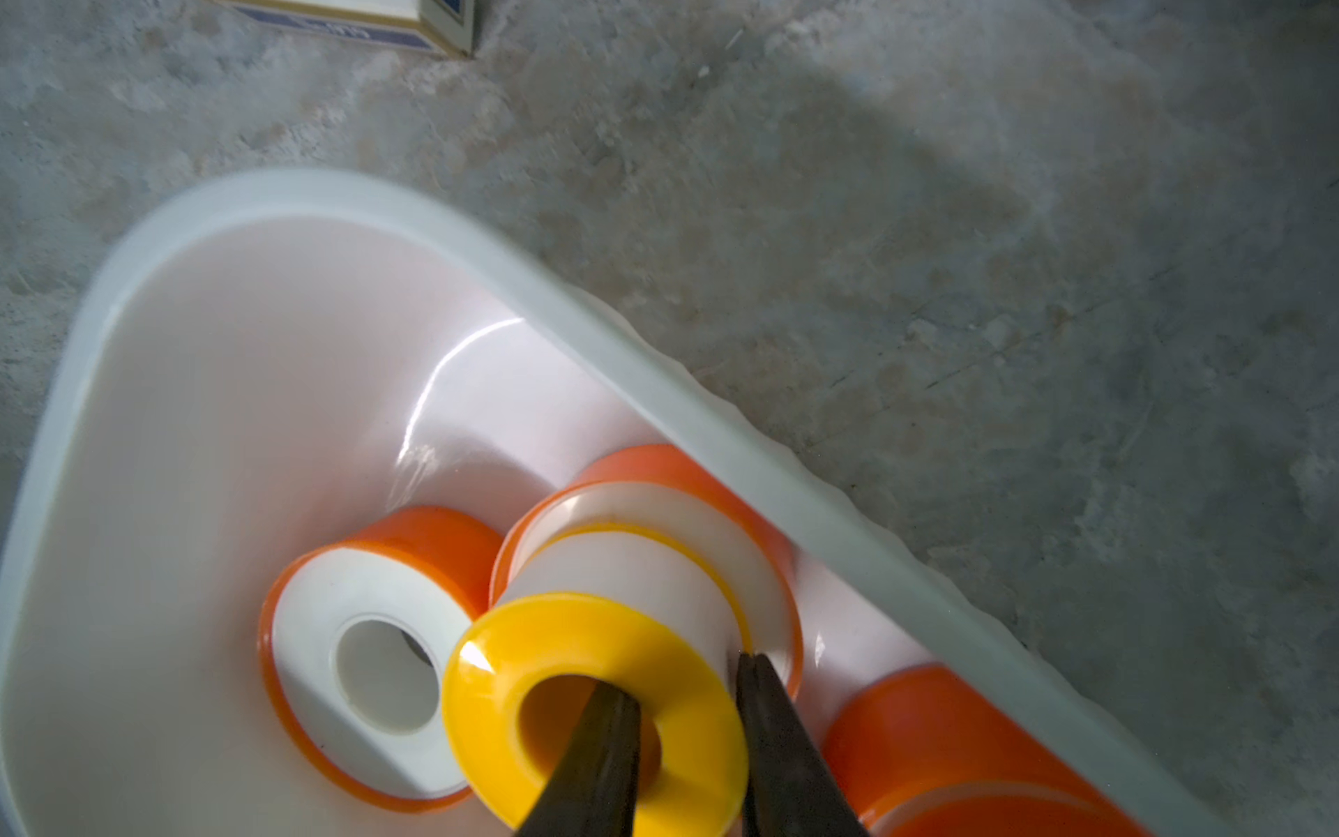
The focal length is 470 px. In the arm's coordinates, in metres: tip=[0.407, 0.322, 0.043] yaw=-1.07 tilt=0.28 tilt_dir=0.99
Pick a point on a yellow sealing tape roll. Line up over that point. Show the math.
Yellow sealing tape roll: pixel (555, 635)
Spot straight below the gripper: (680, 682)
Gap right in the image ≈ -0.014 m
Gap up in the image ≈ 0.026 m
Image right, in the arm's axes = (cos(yaw), sin(yaw)) = (cos(-1.07), sin(-1.07)) = (0.480, -0.877)
Image up, in the arm's axes = (-sin(yaw), cos(yaw)) = (0.877, 0.480)
Move = gap right * image right + gap up * image up = -0.014 * (0.480, -0.877) + 0.026 * (0.877, 0.480) = (0.016, 0.025) m
Target = tip + move = (0.407, 0.322) + (0.016, 0.025) = (0.423, 0.347) m
Length of the move = sqrt(0.016^2 + 0.025^2) = 0.030 m
Lined up before moving (within 0.02 m)? 0.030 >= 0.02, so no
